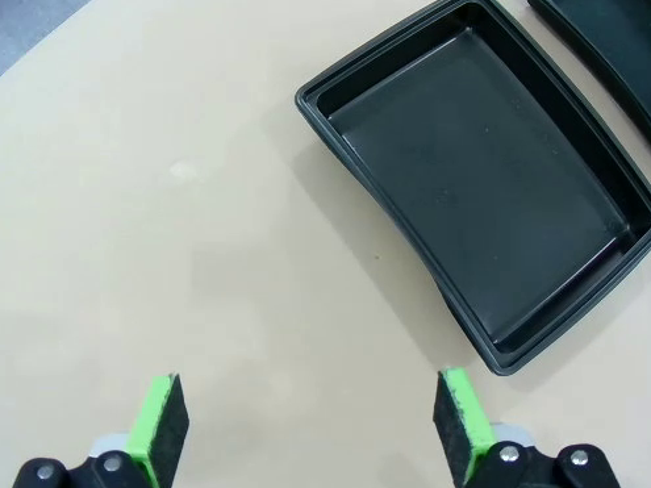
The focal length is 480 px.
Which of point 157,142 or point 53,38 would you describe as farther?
point 53,38

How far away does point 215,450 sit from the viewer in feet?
0.831

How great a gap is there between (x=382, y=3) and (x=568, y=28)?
0.408ft

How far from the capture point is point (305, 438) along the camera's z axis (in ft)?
0.822

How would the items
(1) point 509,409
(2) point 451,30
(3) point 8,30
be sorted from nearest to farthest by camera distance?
(1) point 509,409 < (2) point 451,30 < (3) point 8,30

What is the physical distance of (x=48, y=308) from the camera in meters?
0.275

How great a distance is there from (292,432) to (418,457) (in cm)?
7.2

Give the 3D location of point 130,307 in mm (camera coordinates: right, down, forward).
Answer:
(-118, 39, 271)

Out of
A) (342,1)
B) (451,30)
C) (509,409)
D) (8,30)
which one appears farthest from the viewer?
(8,30)

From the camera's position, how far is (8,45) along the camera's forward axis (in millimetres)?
1152

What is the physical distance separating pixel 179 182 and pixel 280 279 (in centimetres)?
8.8

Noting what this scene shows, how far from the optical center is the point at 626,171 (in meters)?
0.233

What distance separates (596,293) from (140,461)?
8.84 inches

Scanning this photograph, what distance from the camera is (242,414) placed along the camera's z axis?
0.838ft

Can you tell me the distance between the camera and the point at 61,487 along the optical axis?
92 millimetres

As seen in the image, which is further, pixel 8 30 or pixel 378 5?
pixel 8 30

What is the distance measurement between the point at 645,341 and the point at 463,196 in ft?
0.485

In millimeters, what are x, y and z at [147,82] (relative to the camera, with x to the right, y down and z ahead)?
(-120, -110, 295)

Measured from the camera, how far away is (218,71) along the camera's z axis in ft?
0.955

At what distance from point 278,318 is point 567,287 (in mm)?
167

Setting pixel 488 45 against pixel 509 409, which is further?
pixel 488 45

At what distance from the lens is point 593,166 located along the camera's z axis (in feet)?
0.832

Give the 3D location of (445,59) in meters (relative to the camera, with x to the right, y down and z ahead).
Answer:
(0.076, -0.115, 0.277)
